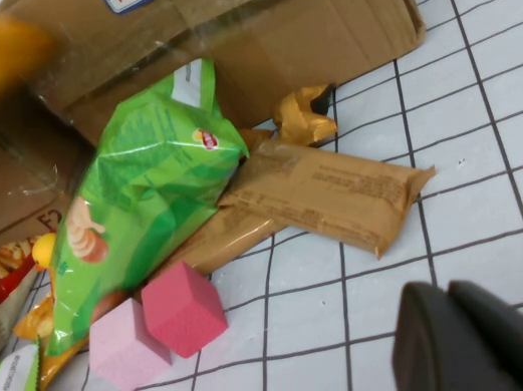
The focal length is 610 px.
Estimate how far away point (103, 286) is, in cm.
39.4
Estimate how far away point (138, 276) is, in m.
0.405
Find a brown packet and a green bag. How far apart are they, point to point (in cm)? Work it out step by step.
Brown packet: pixel (349, 200), depth: about 35.2 cm
Green bag: pixel (169, 154), depth: about 35.3 cm
Offset across the image: about 10.8 cm
Depth offset = 35.3 - 35.2 = 0.1 cm
Straight-line distance = sqrt(offset across the image^2 + depth offset^2) = sqrt(10.8^2 + 0.1^2) = 10.8 cm
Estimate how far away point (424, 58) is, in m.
0.429
